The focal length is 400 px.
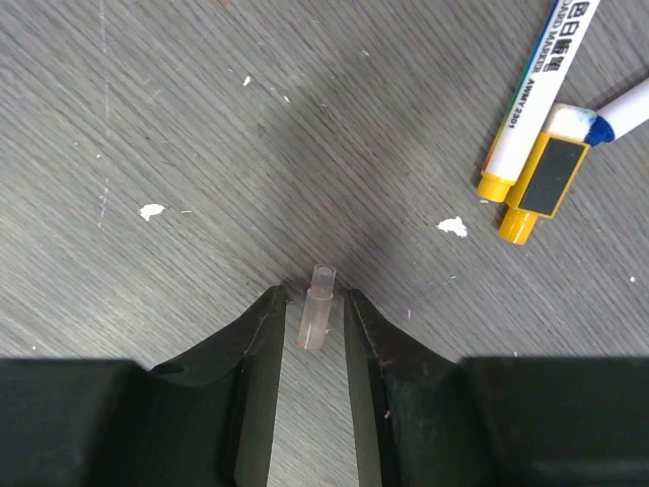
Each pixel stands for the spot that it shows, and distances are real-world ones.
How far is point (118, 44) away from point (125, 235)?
2.54 inches

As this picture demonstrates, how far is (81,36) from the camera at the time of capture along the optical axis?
120 mm

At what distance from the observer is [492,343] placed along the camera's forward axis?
0.155 metres

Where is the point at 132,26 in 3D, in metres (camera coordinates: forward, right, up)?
(0.118, -0.056, 0.066)

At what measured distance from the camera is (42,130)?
0.436 ft

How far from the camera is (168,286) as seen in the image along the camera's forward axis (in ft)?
0.507

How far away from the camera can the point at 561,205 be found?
0.131 meters

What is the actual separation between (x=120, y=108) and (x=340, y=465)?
17.7 cm

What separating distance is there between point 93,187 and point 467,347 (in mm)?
152

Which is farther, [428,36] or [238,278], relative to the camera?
[238,278]

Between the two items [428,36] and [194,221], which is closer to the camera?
[428,36]

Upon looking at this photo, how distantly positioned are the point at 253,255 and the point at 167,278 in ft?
0.118

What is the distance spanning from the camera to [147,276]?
0.503 feet

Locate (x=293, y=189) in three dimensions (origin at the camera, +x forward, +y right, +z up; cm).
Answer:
(13.6, -0.9, 2.0)

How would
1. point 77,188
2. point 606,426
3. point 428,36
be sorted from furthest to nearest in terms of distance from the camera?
point 77,188 > point 428,36 > point 606,426

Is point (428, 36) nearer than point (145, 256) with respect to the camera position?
Yes

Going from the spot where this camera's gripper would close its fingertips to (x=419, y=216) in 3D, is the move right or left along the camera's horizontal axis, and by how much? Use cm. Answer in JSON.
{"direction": "right", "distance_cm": 3.6}

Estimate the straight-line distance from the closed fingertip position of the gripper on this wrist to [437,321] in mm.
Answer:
49

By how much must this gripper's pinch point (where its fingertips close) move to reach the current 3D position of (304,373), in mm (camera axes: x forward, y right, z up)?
(18, -4, -35)

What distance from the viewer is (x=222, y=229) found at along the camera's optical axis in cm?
14.3

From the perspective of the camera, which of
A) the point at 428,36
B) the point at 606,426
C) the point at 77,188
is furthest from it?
the point at 77,188

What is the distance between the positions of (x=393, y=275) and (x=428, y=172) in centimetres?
3.9

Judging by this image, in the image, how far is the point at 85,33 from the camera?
0.394 feet

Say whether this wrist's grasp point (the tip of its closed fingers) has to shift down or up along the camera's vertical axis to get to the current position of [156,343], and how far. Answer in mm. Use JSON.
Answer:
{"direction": "down", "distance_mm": 22}

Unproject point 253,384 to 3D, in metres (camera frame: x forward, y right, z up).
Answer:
(0.079, -0.013, -0.027)

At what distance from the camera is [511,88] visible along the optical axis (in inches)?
4.65

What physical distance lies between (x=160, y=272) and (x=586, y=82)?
155 mm
